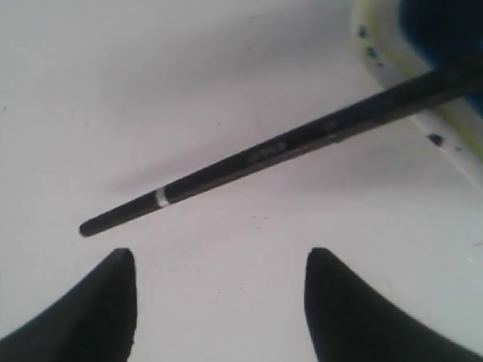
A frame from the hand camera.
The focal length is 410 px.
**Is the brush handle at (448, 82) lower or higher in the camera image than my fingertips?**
Higher.

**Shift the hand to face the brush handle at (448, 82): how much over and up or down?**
Right: 7 centimetres, up: 5 centimetres.

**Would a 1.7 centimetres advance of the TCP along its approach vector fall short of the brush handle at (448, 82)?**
Yes.

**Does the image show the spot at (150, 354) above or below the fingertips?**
Below.

